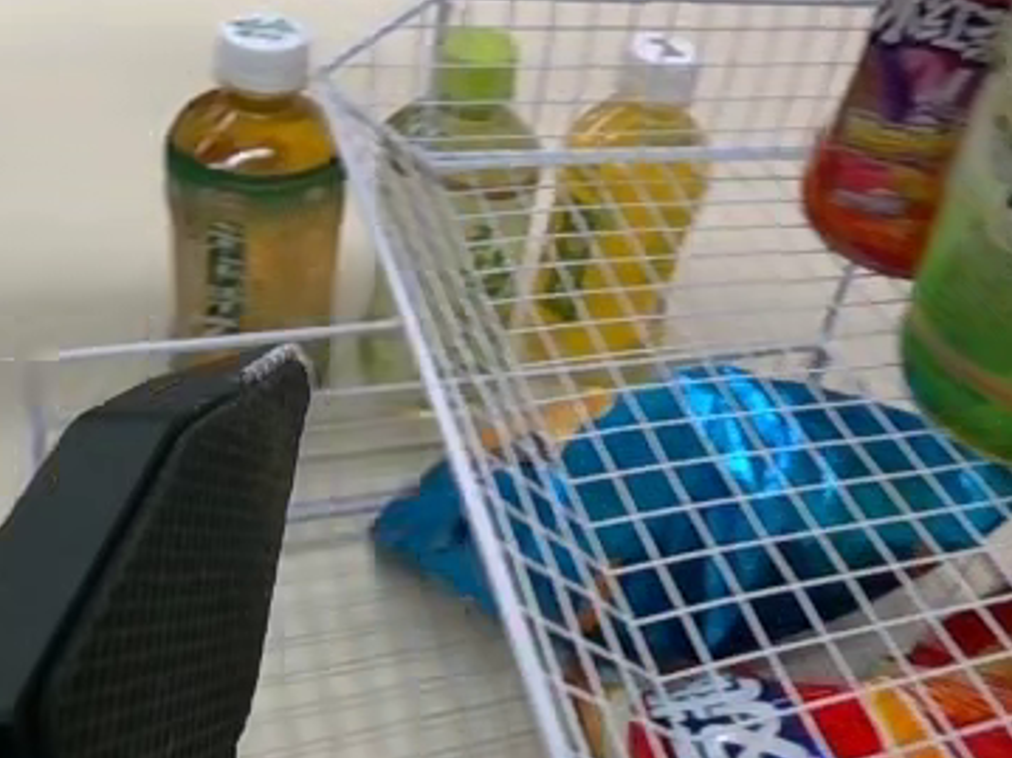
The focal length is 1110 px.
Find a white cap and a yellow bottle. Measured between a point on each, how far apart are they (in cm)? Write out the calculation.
White cap: at (266, 46), depth ≈ 34.5 cm
Yellow bottle: at (621, 215), depth ≈ 40.3 cm
Gap in the image plane ≈ 12.2 cm
Depth gap = 40.3 - 34.5 = 5.8 cm
Distance = √(gap in the image plane² + depth gap²) = √(12.2² + 5.8²) = 13.5 cm
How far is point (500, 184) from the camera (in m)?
0.37
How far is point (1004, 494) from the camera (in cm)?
31.1
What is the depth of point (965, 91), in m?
0.28
